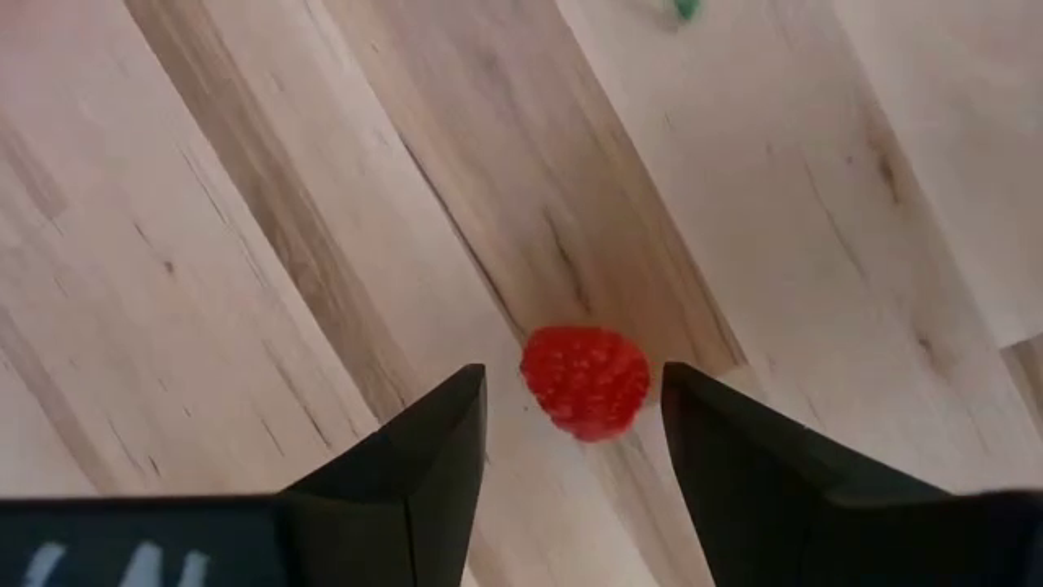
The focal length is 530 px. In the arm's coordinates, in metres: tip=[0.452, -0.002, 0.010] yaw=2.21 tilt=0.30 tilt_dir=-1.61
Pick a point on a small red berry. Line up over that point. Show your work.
Small red berry: at (589, 380)
Spot straight below the gripper: (583, 383)
Offset right in the picture: about 0.002 m
Offset up in the picture: about 0.002 m
Picture right, in the arm's axes = (cos(yaw), sin(yaw)) = (cos(2.21), sin(2.21)) = (-0.597, 0.803)
Picture up, in the arm's axes = (-sin(yaw), cos(yaw)) = (-0.803, -0.597)
Move = offset right * picture right + offset up * picture up = 0.002 * (-0.597, 0.803) + 0.002 * (-0.803, -0.597) = (-0.003, 0.000) m
Goal = tip + move = (0.452, -0.002) + (-0.003, 0.000) = (0.449, -0.002) m
Distance to move = sqrt((-0.003)^2 + 0.000^2) = 0.003 m
Lined up to begin with (within 0.02 m)? 0.003 < 0.02, so yes
